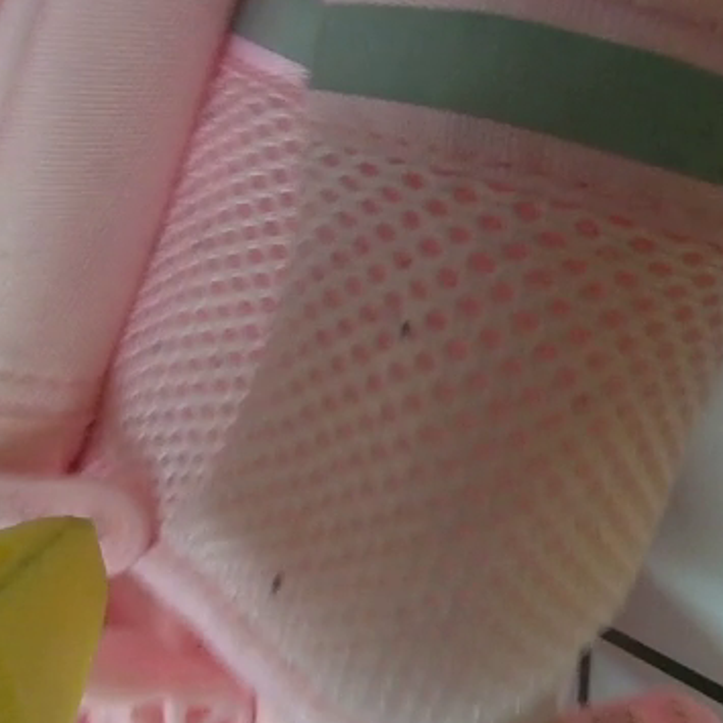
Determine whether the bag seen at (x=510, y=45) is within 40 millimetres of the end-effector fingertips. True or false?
False.
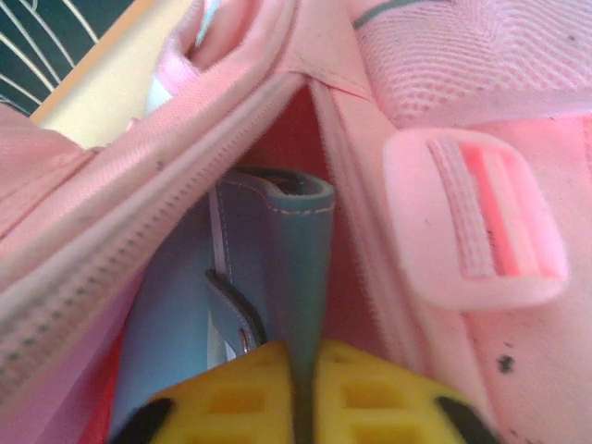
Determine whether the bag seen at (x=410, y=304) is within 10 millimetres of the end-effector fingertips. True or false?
False.
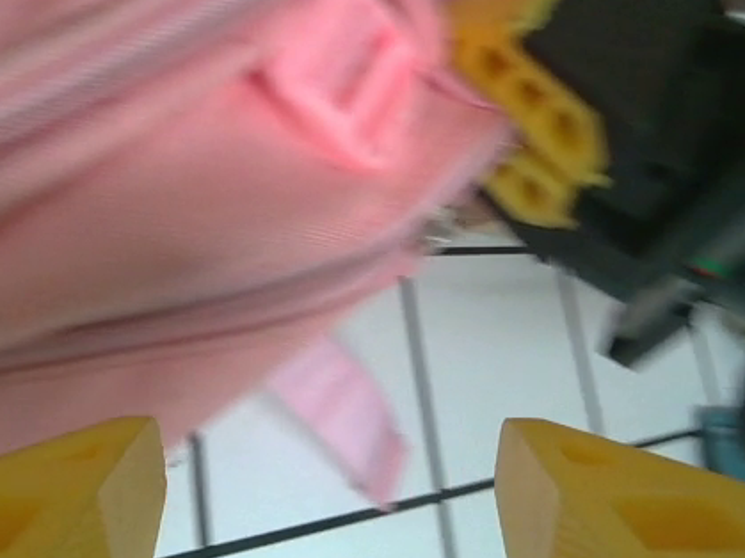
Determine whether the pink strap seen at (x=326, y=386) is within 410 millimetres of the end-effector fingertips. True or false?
True.
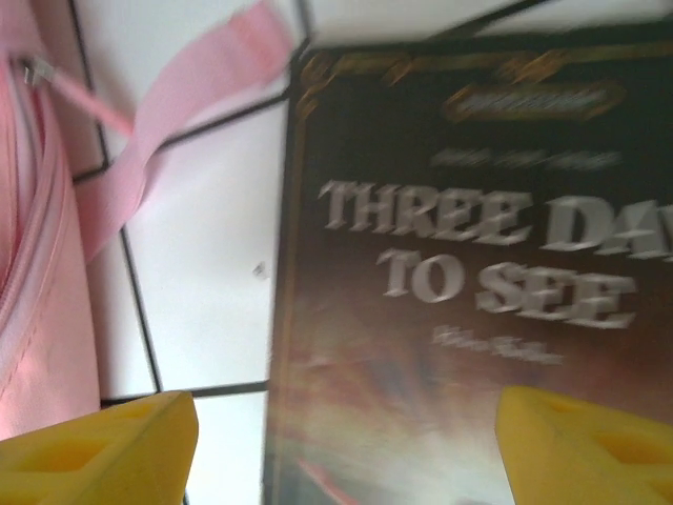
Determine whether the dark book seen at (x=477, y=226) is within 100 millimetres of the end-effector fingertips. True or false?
True.
